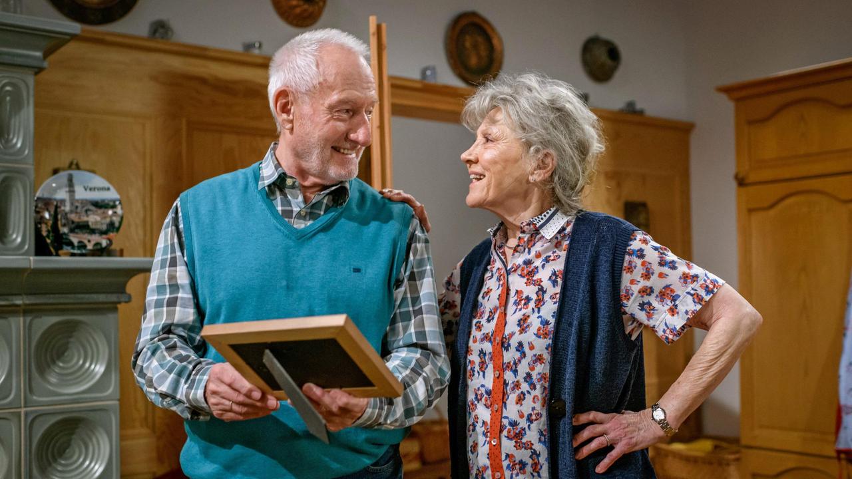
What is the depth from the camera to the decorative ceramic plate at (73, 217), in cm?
269.1
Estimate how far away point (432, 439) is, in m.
4.535
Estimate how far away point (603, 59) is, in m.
5.711
